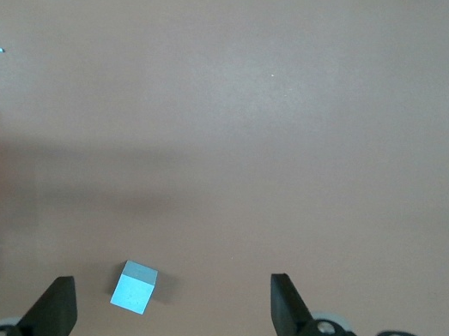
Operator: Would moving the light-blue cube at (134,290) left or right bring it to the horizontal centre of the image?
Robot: Right.
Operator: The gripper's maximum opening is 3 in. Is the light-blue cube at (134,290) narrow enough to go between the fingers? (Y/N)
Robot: Y.
